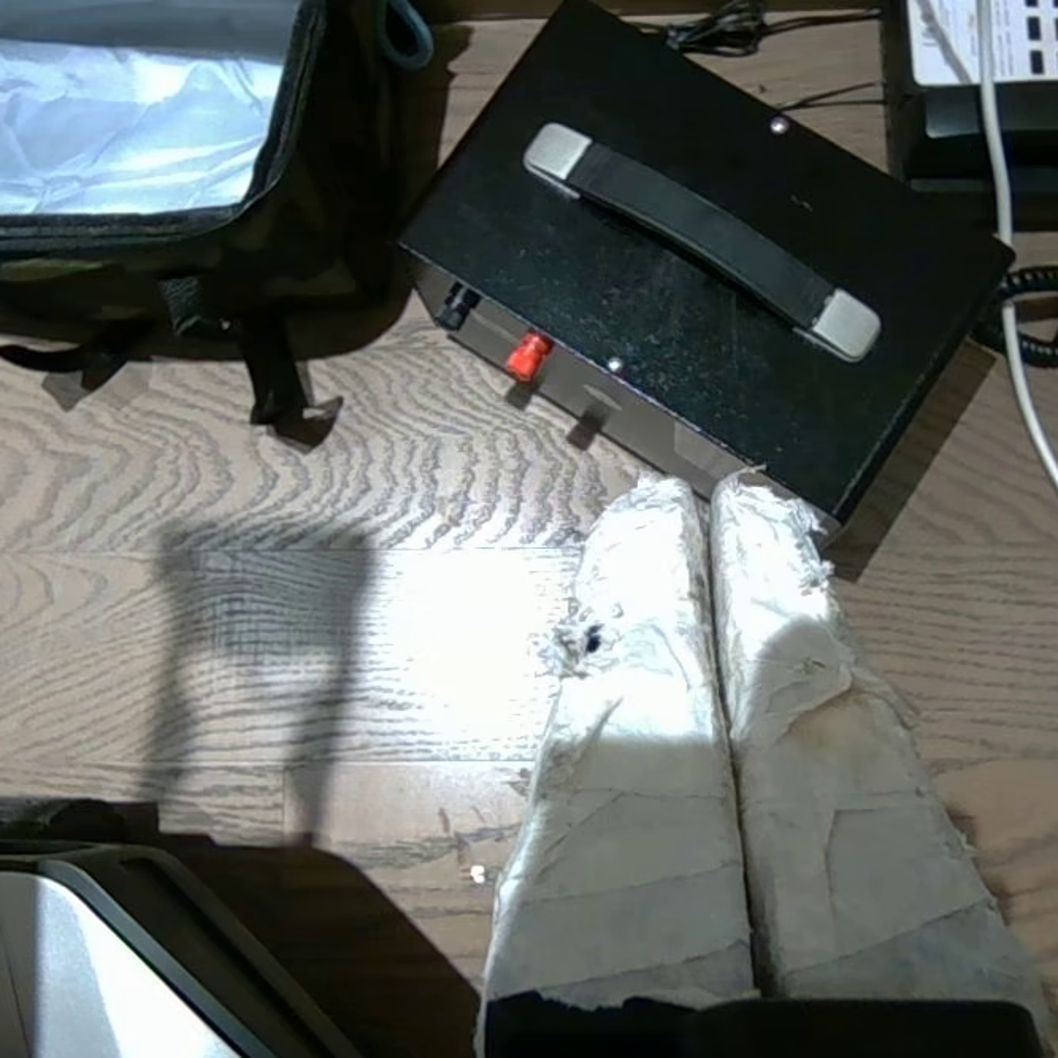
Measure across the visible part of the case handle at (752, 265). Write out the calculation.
Real size: about 19.9 cm
Edge pixels: (536, 136), (875, 339)
Size in pixels = sqrt((875 - 536)^2 + (339 - 136)^2) = 395 px
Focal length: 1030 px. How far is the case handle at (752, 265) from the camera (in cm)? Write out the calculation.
Depth = focal length * real size / size in pixels = 1030 * 19.9 / 395 = 51.9 cm
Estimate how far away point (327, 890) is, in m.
0.621
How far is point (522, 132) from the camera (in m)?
0.526
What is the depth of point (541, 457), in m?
0.649
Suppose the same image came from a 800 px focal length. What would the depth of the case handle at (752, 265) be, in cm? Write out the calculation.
Depth = focal length * real size / size in pixels = 800 * 19.9 / 395 = 40.3 cm
